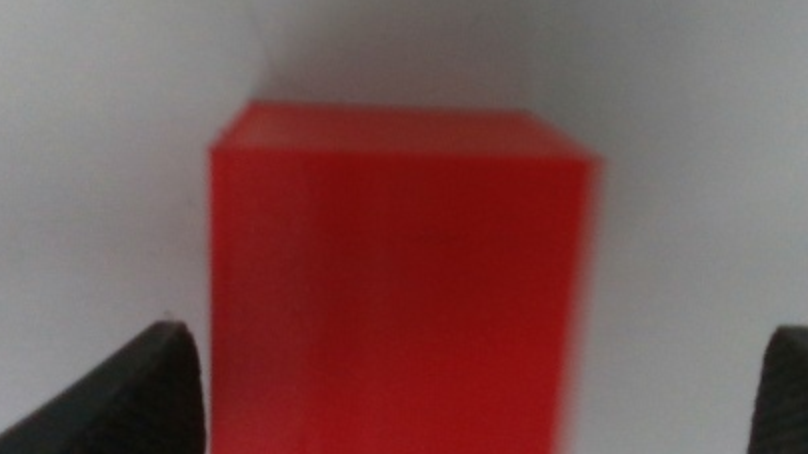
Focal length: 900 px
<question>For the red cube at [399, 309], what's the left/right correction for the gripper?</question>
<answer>10 millimetres to the left</answer>
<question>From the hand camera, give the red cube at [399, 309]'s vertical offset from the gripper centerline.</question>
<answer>6 millimetres up</answer>
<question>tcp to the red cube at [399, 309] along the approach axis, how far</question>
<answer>14 millimetres</answer>
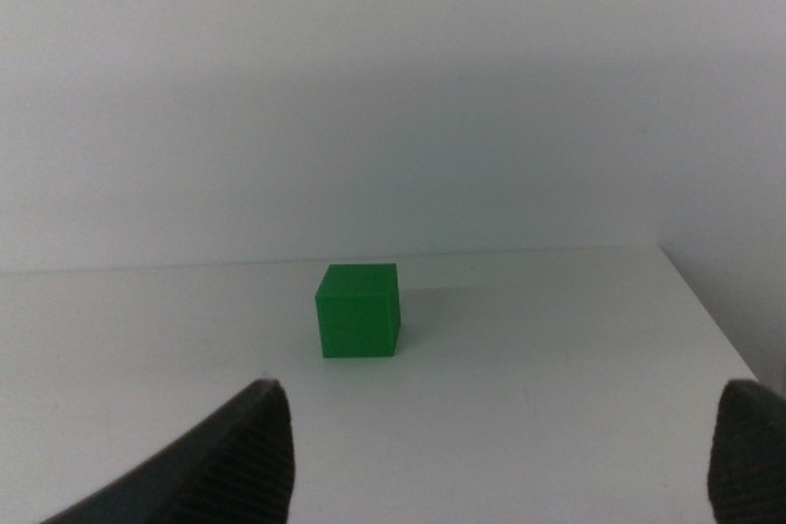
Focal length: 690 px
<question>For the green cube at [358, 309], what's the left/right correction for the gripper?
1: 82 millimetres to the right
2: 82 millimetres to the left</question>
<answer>2</answer>
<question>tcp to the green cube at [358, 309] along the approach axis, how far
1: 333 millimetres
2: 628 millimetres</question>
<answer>1</answer>
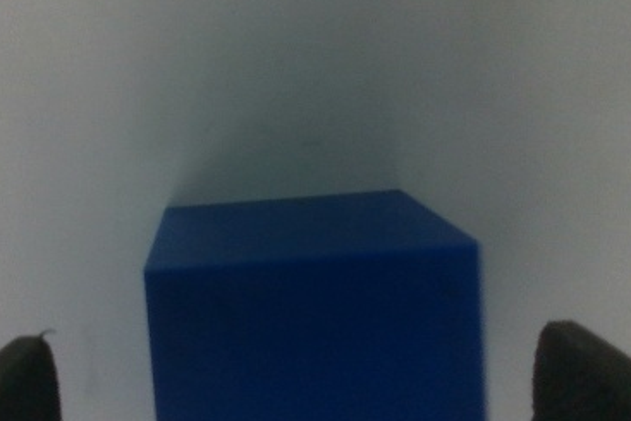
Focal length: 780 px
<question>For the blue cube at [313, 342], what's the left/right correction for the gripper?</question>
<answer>3 millimetres to the right</answer>
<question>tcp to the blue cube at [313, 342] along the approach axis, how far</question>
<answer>7 millimetres</answer>
